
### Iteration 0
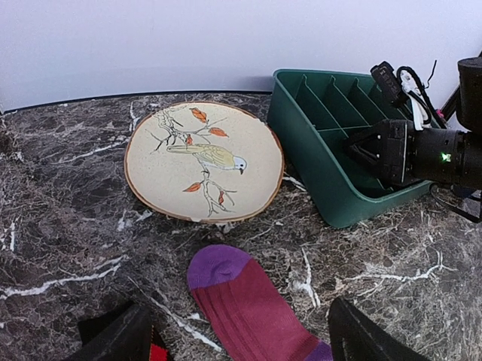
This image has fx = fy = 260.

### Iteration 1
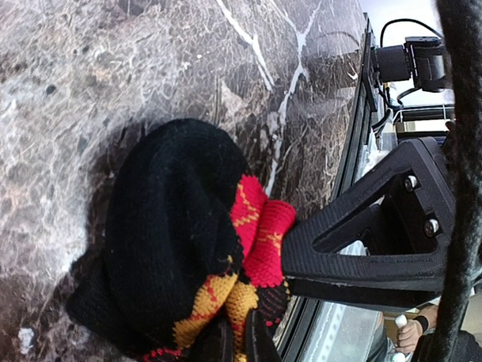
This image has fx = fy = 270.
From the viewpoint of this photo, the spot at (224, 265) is 8 centimeters away.
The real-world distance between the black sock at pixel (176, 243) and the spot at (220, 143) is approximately 4 centimeters.
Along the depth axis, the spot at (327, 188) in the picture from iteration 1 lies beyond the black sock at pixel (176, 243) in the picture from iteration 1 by 13 centimeters.
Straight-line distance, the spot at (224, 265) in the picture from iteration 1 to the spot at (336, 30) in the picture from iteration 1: 28 centimeters.
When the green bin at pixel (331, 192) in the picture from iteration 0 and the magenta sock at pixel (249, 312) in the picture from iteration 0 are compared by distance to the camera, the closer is the magenta sock.
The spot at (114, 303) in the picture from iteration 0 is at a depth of 22 centimeters.
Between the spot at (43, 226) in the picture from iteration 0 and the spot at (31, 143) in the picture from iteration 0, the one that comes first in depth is the spot at (43, 226) in the picture from iteration 0.
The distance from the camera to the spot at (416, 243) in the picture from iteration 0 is 31 centimeters.
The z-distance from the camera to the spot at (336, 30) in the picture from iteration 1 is 26 centimeters.
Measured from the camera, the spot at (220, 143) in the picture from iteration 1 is 9 centimeters away.
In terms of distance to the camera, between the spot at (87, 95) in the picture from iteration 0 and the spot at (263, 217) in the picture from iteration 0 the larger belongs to the spot at (87, 95) in the picture from iteration 0.
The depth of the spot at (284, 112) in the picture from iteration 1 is 15 centimeters.
